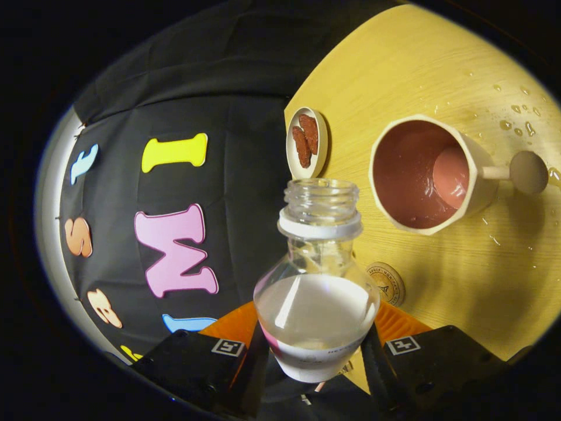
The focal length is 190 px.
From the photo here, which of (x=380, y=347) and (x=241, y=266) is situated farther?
(x=241, y=266)

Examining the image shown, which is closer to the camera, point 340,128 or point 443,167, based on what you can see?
point 443,167

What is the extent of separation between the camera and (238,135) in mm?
707

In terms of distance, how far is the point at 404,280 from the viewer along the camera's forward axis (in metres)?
0.209

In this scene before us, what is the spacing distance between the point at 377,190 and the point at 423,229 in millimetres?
51

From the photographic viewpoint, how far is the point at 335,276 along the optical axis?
0.079 meters

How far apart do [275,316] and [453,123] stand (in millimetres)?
252

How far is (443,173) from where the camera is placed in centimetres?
13.8

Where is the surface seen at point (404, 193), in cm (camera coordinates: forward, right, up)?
(14.0, 10.6, 1.9)

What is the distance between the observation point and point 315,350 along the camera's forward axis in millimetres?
68

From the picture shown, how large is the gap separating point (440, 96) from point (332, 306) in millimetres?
258

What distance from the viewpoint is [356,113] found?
0.267m

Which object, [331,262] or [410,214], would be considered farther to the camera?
[410,214]

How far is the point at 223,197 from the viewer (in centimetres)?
65.4

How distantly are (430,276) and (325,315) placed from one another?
192mm

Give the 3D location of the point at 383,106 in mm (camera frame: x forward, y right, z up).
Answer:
(209, 139, 179)

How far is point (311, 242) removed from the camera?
0.078 meters

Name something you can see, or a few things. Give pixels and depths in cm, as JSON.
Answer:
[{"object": "uncapped bottle", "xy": [317, 280], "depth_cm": 7.9}, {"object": "cup", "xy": [429, 176], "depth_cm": 15.2}]
